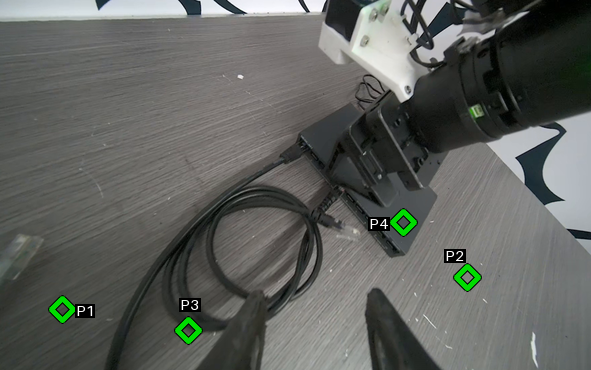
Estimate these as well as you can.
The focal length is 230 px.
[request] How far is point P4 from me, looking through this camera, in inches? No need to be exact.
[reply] 9 inches.
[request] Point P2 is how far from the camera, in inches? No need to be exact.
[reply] 10 inches.
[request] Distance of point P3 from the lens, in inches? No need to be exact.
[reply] 7 inches.
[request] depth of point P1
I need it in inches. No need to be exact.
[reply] 6 inches.
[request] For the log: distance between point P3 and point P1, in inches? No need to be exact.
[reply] 3 inches.
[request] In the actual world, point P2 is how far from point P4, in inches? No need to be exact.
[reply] 5 inches.
